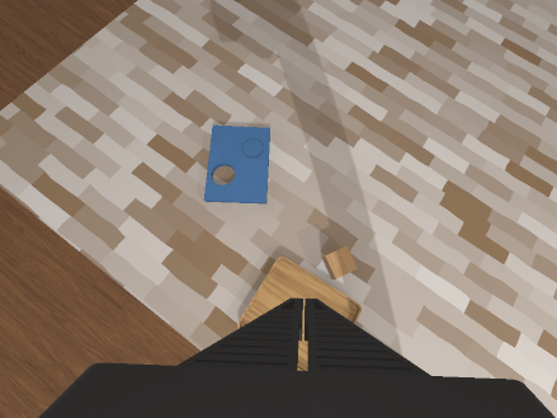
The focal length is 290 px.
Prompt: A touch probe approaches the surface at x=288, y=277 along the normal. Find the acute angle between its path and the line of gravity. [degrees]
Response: 0

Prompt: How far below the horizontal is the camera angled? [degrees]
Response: 77

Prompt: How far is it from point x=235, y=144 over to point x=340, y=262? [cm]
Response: 22.4

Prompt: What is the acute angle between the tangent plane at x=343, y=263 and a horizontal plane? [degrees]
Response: 0

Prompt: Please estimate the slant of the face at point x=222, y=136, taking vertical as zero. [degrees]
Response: 90

